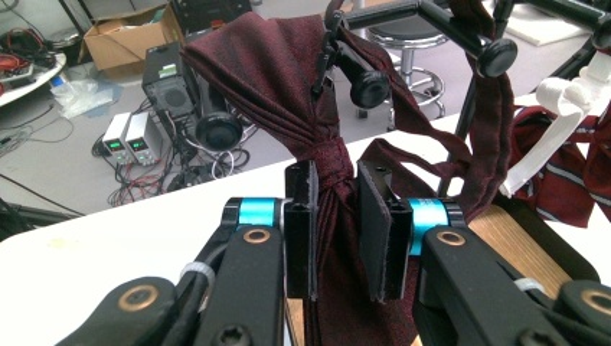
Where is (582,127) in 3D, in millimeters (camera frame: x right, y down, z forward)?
(158, -26, 177)

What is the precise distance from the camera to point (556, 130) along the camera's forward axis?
16.9 cm

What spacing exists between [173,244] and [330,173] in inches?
9.88

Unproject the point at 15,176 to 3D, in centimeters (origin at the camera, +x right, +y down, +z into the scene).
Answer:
(-148.2, 1.7, 158.3)

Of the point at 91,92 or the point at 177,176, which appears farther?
the point at 91,92

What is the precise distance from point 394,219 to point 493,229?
0.743 ft

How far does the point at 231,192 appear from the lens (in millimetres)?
362

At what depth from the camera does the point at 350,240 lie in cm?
9.0

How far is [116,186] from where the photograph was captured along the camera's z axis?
4.657 feet

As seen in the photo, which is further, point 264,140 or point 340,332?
point 264,140

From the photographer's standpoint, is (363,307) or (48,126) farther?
(48,126)

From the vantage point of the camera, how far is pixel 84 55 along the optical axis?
2.419m

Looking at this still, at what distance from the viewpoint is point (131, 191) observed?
1383 mm

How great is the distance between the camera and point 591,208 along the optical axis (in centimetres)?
21.7

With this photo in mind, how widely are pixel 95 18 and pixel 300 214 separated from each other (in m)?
3.113

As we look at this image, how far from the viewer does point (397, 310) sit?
8.5 cm

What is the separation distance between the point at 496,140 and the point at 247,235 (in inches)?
3.70
